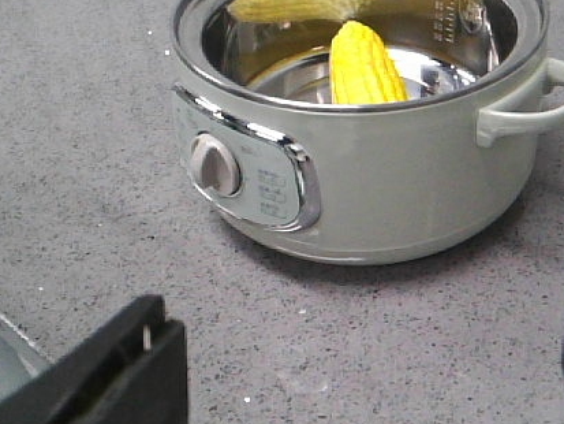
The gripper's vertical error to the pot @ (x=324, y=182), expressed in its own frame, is 0.072 metres down.
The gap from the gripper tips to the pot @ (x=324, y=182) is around 0.251 metres.
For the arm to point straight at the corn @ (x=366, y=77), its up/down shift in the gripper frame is 0.036 metres down.
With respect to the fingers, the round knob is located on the left.
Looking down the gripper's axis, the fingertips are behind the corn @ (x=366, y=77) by 0.328 metres.
